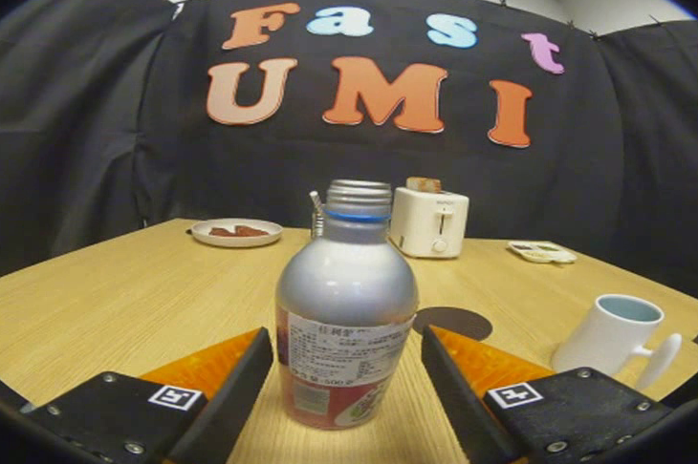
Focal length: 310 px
If the dark round coaster at (456,321) were pushed a little toward the right edge of the frame, would it get farther from the centre?
A) no
B) yes
B
With one ping from a sonar on the camera, would it pick up the echo off the silver bottle at (346,307) after the one off the white toaster at (428,221)?
A) yes
B) no
B
